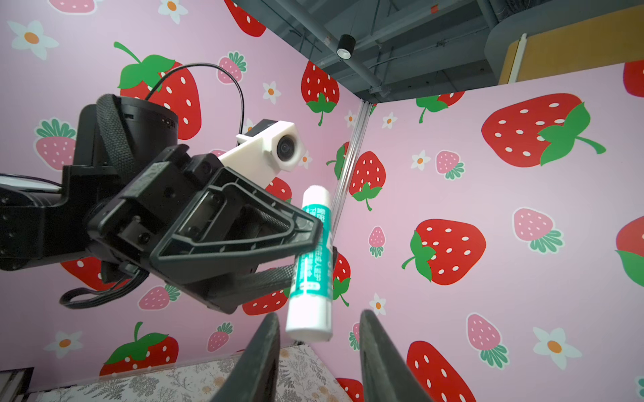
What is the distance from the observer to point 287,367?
2.342 ft

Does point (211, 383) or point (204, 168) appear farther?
point (211, 383)

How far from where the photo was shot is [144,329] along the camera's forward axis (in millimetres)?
582

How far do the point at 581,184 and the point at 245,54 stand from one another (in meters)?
0.791

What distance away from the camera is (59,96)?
43.3 cm

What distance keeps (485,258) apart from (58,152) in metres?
0.912

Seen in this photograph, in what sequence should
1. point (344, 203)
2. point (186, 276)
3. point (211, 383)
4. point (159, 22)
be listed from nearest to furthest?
point (186, 276)
point (159, 22)
point (211, 383)
point (344, 203)

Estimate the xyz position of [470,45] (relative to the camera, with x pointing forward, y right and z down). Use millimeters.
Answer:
(1988, 1344, -1254)

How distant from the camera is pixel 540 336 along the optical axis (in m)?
0.417

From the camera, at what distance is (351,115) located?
2.824 feet

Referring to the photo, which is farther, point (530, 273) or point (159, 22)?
point (159, 22)

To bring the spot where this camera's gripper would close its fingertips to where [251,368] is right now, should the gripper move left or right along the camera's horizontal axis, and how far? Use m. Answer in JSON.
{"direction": "left", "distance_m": 0.020}

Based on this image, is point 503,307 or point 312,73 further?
point 312,73

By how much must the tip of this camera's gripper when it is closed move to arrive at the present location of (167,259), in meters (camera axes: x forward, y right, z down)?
(0.019, -0.077, -0.021)

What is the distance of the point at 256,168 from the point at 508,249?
0.558 m

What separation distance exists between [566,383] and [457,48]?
2.465 meters

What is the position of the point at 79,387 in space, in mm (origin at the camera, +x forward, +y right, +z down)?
(471, -496, 369)

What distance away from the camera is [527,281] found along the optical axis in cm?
44.7

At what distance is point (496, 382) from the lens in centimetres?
44.8

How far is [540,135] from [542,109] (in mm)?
57

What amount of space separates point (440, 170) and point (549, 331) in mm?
380

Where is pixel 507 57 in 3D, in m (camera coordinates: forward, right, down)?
(1.558, 1.313, -0.901)

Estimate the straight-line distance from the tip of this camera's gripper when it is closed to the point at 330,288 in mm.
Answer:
16

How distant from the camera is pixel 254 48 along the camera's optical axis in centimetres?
62.0

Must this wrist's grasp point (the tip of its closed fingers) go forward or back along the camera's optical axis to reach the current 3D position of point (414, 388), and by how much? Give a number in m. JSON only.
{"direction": "back", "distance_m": 0.035}

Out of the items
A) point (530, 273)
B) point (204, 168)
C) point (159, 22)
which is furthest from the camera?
point (159, 22)

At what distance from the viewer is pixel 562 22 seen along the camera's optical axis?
1.333 meters
